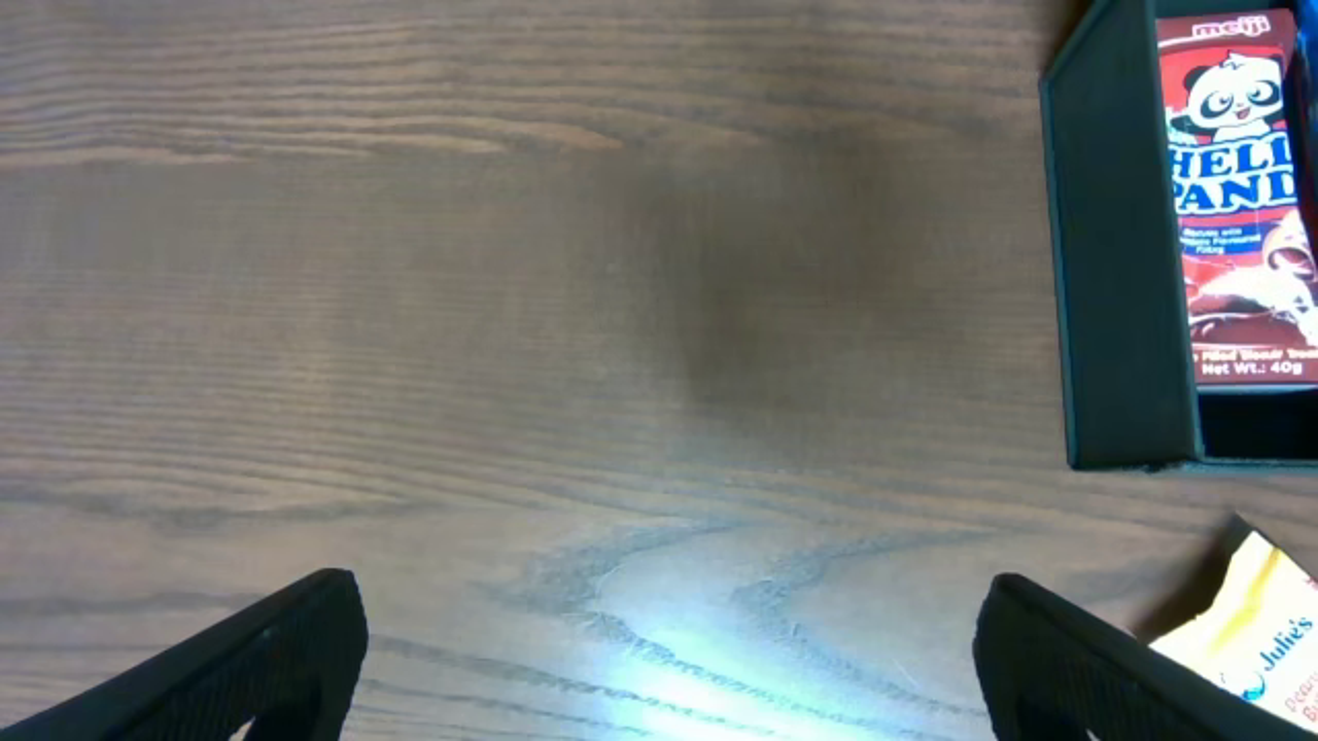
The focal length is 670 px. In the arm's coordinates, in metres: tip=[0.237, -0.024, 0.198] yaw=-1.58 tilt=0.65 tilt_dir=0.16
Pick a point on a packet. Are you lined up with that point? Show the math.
Packet: at (1246, 645)
Where the gripper would land if lowered straight down: (721, 531)
Error right in the picture ≈ 0.196 m
Error up in the picture ≈ -0.037 m
Picture right, in the arm's axes = (cos(yaw), sin(yaw)) = (cos(-1.58), sin(-1.58)) = (-0.009, -1.000)
Picture up, in the arm's axes = (-sin(yaw), cos(yaw)) = (1.000, -0.009)
Move = error right × picture right + error up × picture up = 0.196 × (-0.009, -1.000) + (-0.037) × (1.000, -0.009) = (-0.039, -0.196) m
Target = tip + move = (0.237, -0.024) + (-0.039, -0.196) = (0.198, -0.220) m
Length of the move = √((-0.039)² + (-0.196)²) = 0.200 m
Lined up (within 0.02 m)? 0.200 ≥ 0.02, so no
